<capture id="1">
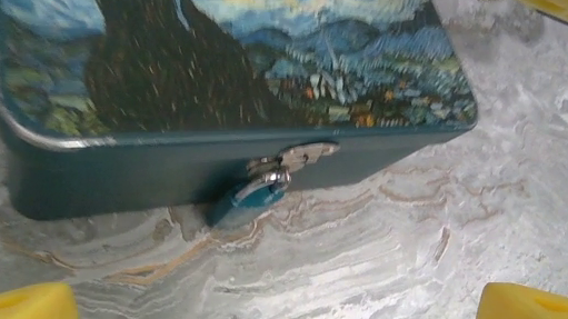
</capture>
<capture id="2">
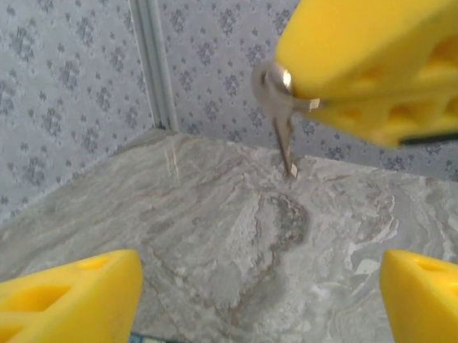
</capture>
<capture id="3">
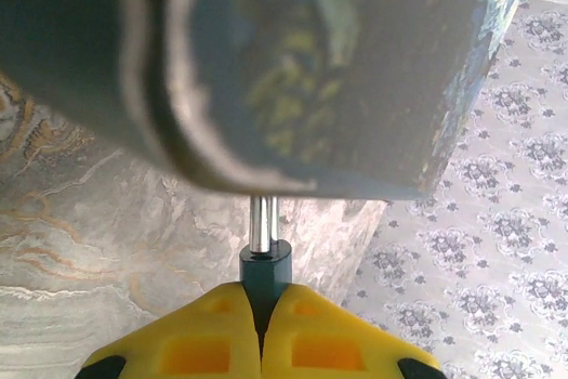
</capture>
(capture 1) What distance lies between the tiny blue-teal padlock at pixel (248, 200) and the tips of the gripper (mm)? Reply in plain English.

From the end effector fingertips to the tiny blue-teal padlock at pixel (248, 200) it is 76 mm.

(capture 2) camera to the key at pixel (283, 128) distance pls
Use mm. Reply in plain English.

Along the camera's viewing axis, the key at pixel (283, 128) is 75 mm out.

